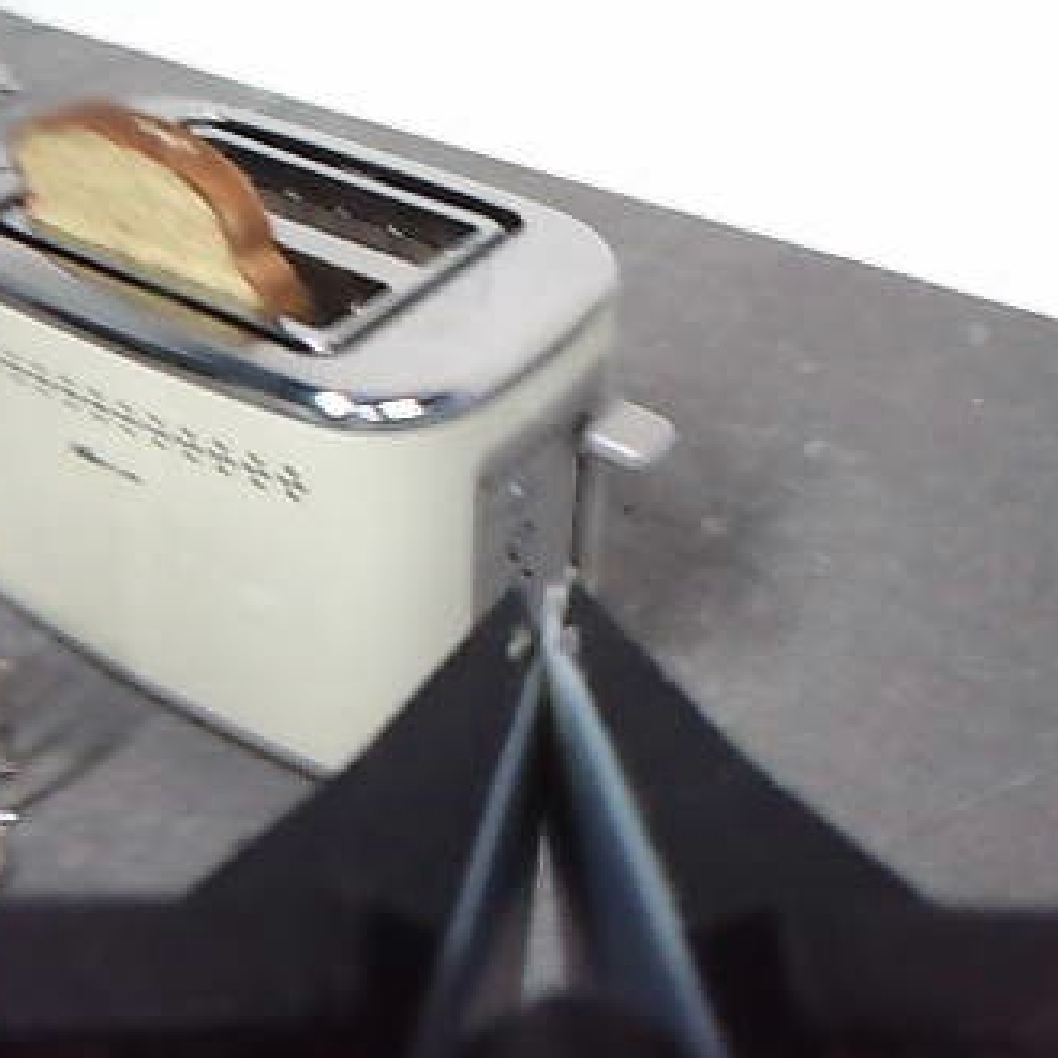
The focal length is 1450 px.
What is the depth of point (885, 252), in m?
0.869
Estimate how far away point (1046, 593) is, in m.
0.632
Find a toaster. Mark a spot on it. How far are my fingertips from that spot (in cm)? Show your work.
Where the fingertips would meet: at (558, 690), depth ≈ 12.3 cm
Toaster: at (268, 509), depth ≈ 45.2 cm
Ahead = object depth − fingertip depth = 45.2 − 12.3 = 32.9 cm
Right of the fingertips ≈ -8.8 cm
Down from the fingertips ≈ 2.3 cm
Straight-line distance = √(ahead² + right² + down²) = √(32.9² + (-8.8)² + 2.3²) = 34.1 cm
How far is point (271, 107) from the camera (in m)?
1.033
